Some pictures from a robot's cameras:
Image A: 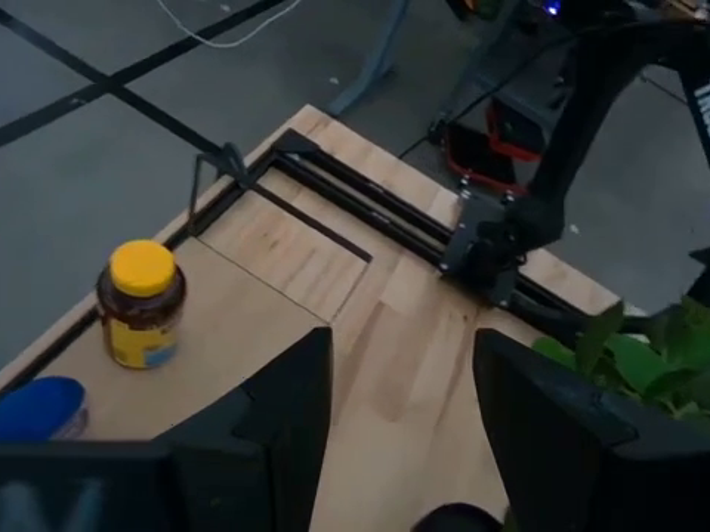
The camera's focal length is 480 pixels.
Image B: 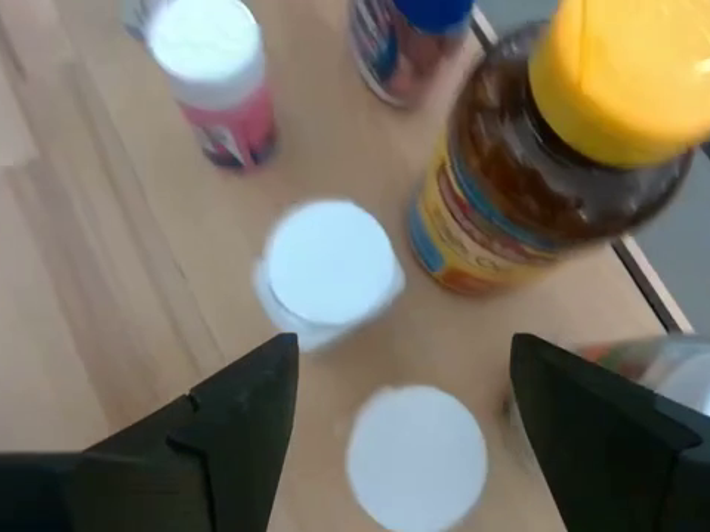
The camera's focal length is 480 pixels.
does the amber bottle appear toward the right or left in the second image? Right.
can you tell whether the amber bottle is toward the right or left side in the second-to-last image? Left.
